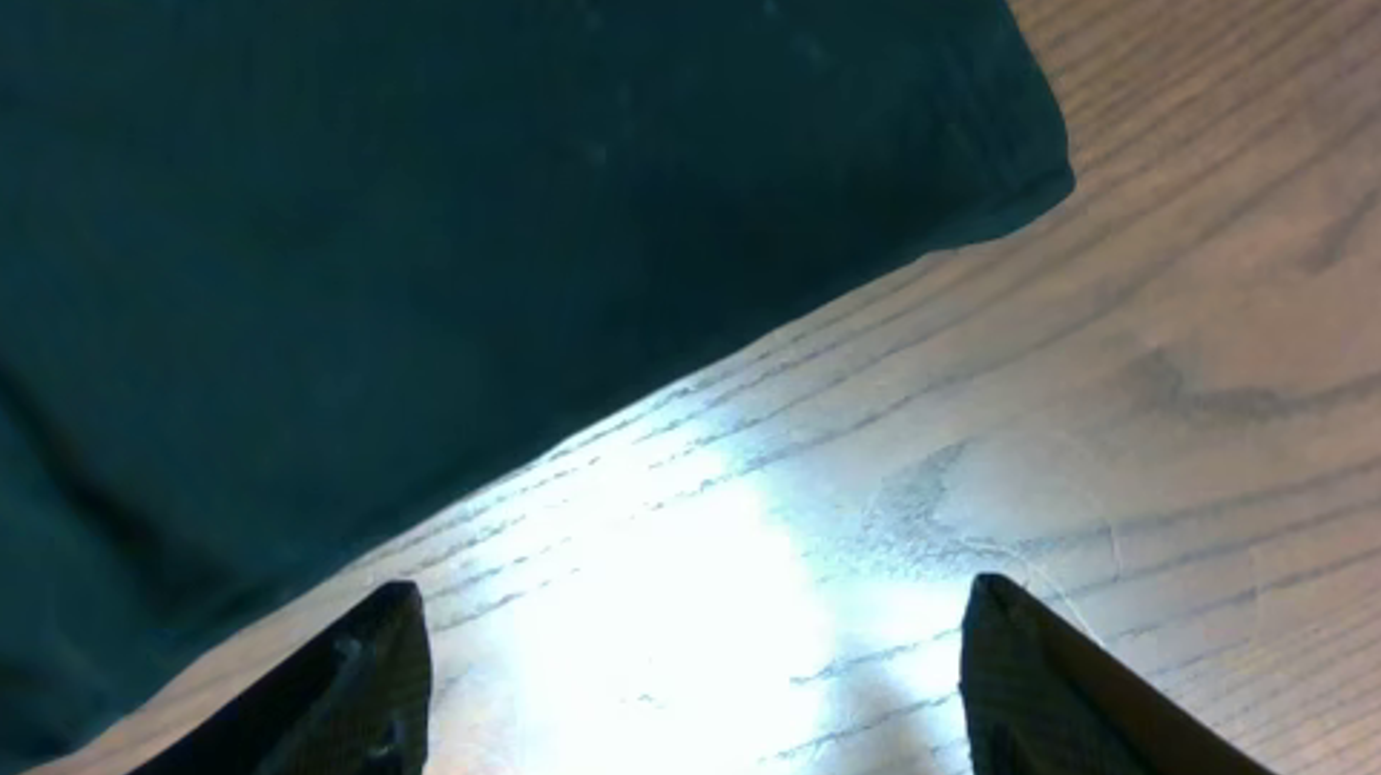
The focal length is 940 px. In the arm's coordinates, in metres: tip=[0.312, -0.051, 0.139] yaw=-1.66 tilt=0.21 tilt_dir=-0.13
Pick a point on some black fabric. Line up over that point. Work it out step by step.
Black fabric: at (348, 119)
Going straight down, the gripper lands at: (686, 324)
Offset right in the picture: about -0.084 m
Offset up in the picture: about 0.051 m
Picture right, in the arm's axes = (cos(yaw), sin(yaw)) = (cos(-1.66), sin(-1.66)) = (-0.089, -0.996)
Picture up, in the arm's axes = (-sin(yaw), cos(yaw)) = (0.996, -0.089)
Move = offset right * picture right + offset up * picture up = -0.084 * (-0.089, -0.996) + 0.051 * (0.996, -0.089) = (0.058, 0.079) m
Goal = tip + move = (0.312, -0.051) + (0.058, 0.079) = (0.370, 0.028) m
Distance to move = sqrt(0.058^2 + 0.079^2) = 0.098 m
Already lined up (within 0.02 m)? 0.098 >= 0.02, so no
